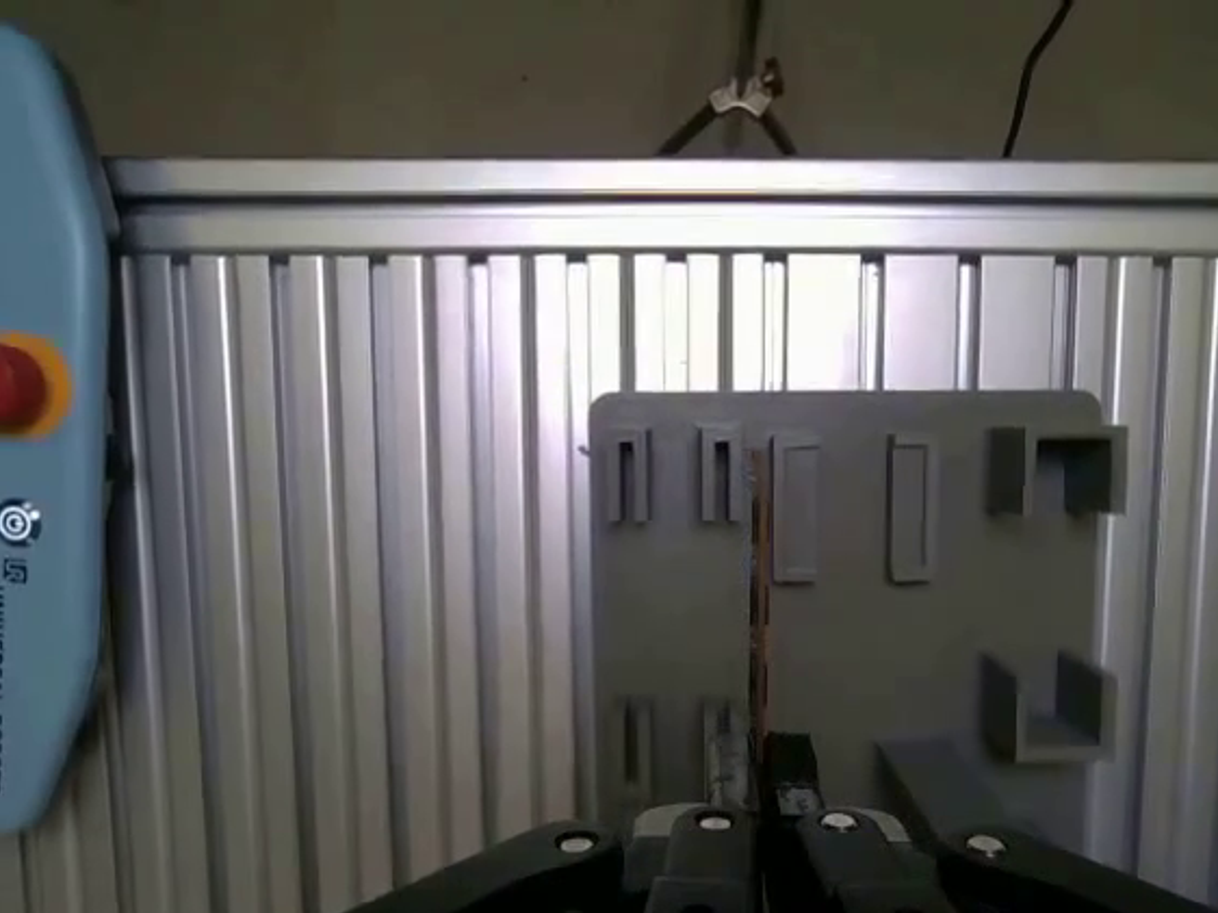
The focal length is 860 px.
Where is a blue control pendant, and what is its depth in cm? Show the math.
Position in the image: (37, 545)
Edges: (55, 61), (55, 788)
Apparent size = 788 - 61 = 727 px
Actual size ≈ 26.4 cm
Distance = focal length · actual size / apparent size = 860 · 26.4 / 727 = 31.2 cm
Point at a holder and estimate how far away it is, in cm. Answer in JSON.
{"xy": [948, 629], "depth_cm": 35.0}
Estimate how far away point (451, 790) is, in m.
0.361
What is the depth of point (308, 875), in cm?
36.5
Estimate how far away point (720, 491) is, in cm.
33.8
